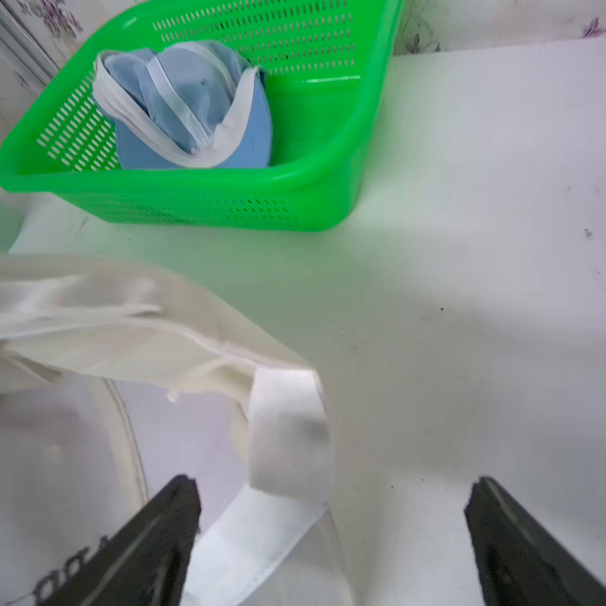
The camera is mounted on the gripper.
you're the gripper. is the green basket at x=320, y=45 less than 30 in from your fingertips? Yes
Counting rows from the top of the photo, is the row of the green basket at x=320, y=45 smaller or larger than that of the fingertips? Smaller
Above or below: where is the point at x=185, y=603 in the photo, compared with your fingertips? Below
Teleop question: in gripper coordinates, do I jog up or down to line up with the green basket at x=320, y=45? Up
